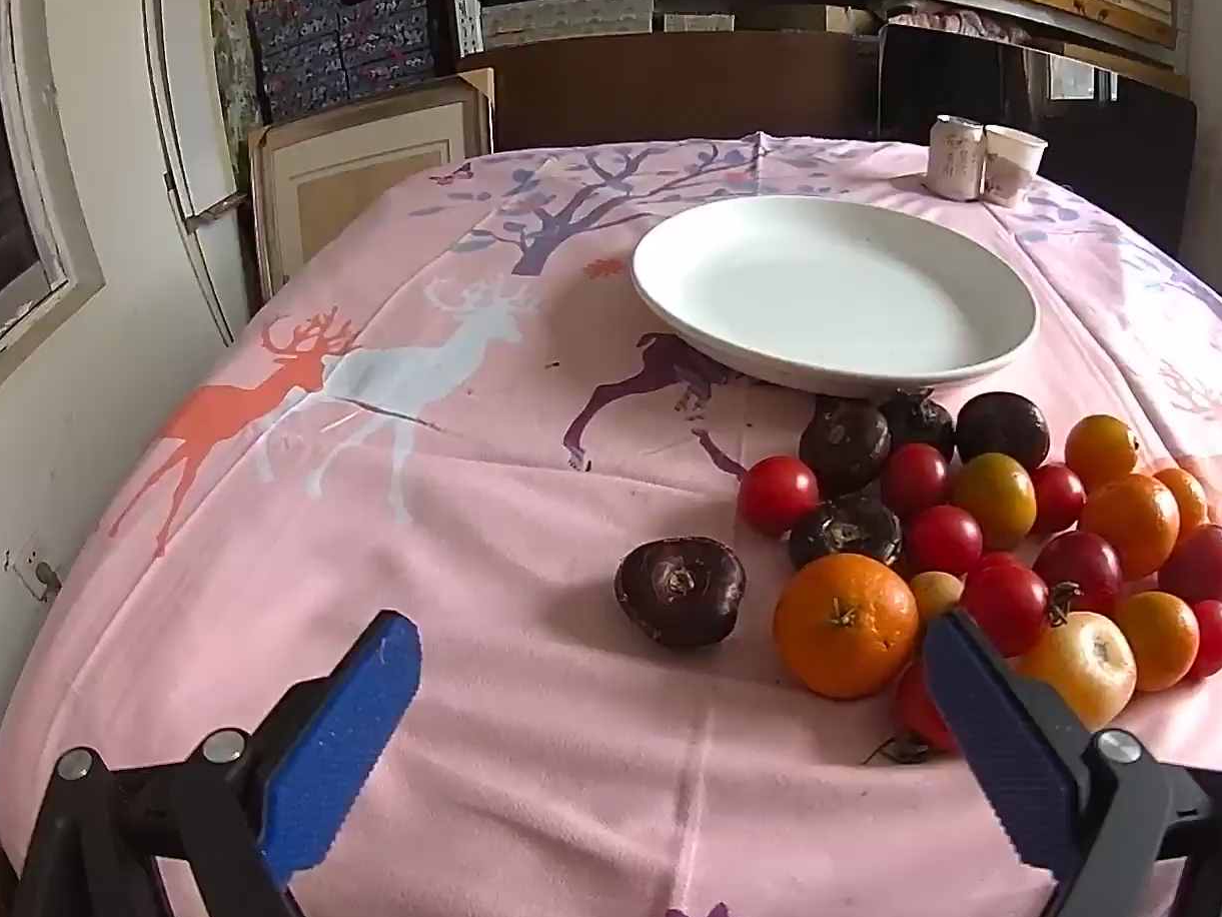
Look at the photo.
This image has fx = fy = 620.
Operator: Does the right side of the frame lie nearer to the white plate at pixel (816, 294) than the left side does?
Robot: yes
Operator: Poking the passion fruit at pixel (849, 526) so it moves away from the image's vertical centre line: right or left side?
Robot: left
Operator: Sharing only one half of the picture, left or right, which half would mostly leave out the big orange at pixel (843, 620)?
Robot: left
